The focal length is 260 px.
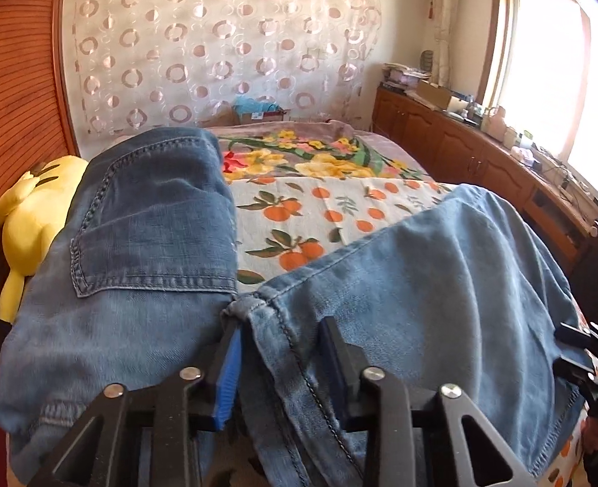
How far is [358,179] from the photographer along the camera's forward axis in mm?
330

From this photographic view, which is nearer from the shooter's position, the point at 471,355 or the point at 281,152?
the point at 471,355

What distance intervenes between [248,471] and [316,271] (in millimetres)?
118

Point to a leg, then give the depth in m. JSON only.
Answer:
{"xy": [437, 282], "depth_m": 0.151}

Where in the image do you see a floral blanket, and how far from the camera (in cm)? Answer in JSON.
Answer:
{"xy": [314, 155], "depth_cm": 99.5}

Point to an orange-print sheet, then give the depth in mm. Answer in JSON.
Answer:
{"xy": [322, 214], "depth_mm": 265}

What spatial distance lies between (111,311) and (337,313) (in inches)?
4.38

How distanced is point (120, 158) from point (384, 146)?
1.267 meters

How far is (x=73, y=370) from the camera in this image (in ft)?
0.217

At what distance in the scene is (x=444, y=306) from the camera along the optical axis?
13.9cm

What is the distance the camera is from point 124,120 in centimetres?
138.6

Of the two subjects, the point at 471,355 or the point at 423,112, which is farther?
the point at 423,112

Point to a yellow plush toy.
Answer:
[34,214]

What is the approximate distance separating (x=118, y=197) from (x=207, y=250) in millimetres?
101

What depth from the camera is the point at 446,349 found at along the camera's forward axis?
0.121 meters

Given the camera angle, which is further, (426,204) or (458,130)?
(458,130)

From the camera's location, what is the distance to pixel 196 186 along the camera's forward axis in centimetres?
18.0

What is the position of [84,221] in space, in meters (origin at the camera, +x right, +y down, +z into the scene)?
(-0.168, -0.021, 0.156)

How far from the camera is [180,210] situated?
0.159 metres

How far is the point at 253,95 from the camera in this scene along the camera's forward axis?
163.8 centimetres

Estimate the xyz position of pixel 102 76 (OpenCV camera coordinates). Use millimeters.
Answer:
(-1273, -1161, 1104)

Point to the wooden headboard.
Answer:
[1, 104]
